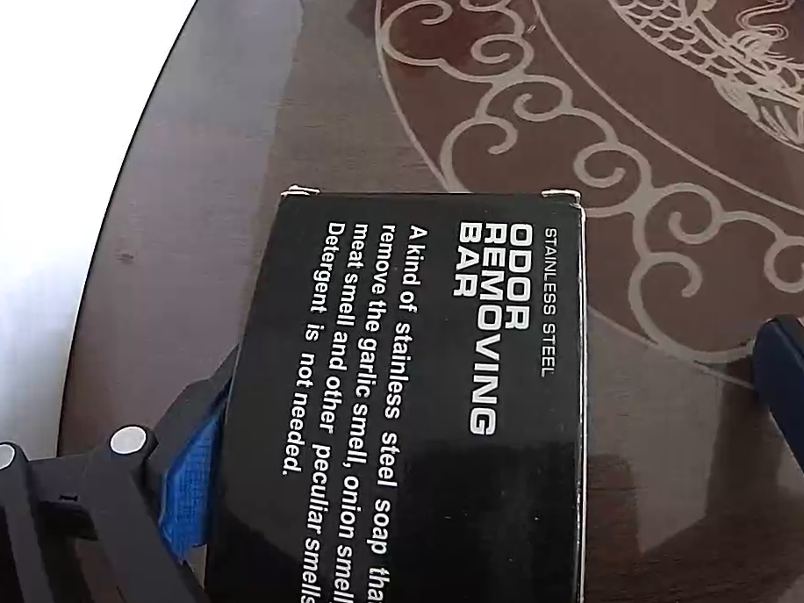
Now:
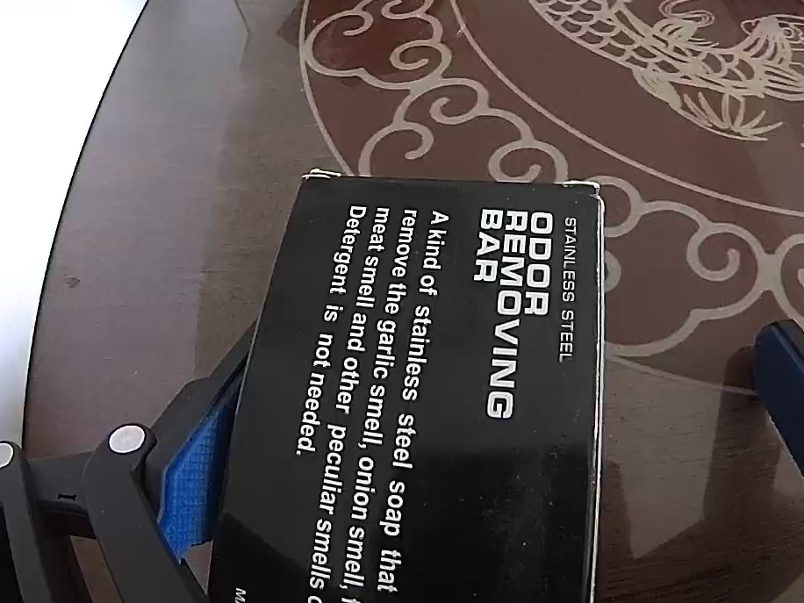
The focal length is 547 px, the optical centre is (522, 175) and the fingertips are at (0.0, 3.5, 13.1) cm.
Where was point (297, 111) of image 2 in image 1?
[372, 97]
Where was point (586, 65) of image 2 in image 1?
[667, 71]
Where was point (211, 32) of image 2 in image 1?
[273, 11]
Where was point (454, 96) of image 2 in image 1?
[537, 93]
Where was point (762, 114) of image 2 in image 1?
out of view
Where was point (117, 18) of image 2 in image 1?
out of view
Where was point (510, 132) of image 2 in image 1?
[594, 134]
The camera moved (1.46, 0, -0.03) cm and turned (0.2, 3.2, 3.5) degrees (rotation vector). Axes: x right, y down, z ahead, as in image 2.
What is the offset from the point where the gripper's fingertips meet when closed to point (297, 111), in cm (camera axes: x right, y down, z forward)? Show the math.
In image 1: (372, 97)
Lens distortion: too large to triangulate
Depth ≈ 16.3 cm
Right of the camera ≈ -7.2 cm
Down from the camera ≈ -2.0 cm
Offset = (right, down, depth) - fingertips = (-7.2, -2.0, 16.3) - (0.0, 3.5, 13.1) = (-7.2, -5.5, 3.2) cm
Is that point where the fingertips would close? no
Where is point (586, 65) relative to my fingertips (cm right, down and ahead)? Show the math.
In image 1: (667, 71)
Lens distortion: too large to triangulate
Depth ≈ 17.4 cm
Right of the camera = (x - centre x) × depth / focal length = (586 - 522) × 17.4 / 547 = 2.0 cm
Down from the camera = (y - centre y) × depth / focal length = (65 - 175) × 17.4 / 547 = -3.5 cm
Offset = (right, down, depth) - fingertips = (2.0, -3.5, 17.4) - (0.0, 3.5, 13.1) = (2.0, -7.0, 4.3) cm
Is that point where the fingertips would close? no
